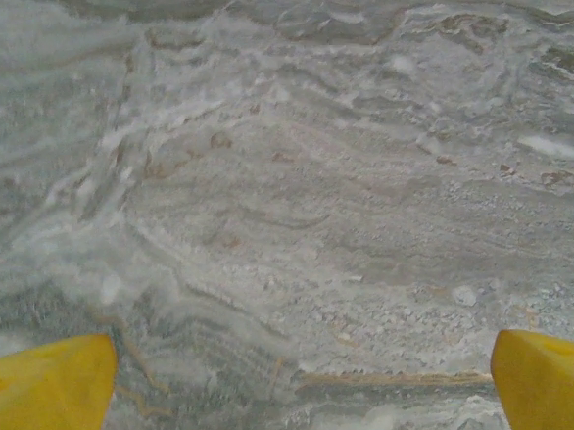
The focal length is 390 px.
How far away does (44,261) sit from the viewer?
0.21 m

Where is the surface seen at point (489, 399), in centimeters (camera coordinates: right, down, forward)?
(8.6, 7.8, 16.0)

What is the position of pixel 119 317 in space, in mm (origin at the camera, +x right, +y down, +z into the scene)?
(-83, 51, 193)

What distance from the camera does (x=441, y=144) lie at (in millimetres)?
232

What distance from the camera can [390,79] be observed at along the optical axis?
26.5 centimetres

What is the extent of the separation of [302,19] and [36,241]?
0.823ft

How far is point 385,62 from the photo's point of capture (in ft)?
0.90

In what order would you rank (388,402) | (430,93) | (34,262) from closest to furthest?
(388,402) < (34,262) < (430,93)

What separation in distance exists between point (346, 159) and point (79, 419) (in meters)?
0.19

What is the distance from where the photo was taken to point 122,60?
0.988 feet

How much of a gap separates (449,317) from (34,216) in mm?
237

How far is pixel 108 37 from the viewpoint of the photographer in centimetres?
31.8

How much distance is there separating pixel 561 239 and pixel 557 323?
1.82 inches

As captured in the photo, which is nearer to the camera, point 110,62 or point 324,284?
point 324,284

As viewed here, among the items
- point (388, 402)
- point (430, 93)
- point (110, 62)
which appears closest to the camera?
point (388, 402)

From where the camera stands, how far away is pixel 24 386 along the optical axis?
2.67 inches

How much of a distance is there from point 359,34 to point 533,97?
132 millimetres

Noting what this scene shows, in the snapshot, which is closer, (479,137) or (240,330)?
(240,330)

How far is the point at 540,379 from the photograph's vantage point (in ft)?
0.24

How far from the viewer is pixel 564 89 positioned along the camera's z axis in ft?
0.81

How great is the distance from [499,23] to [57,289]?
1.149 feet

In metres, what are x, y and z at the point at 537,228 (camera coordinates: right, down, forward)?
(0.132, 0.007, 0.198)

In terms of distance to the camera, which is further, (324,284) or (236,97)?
(236,97)
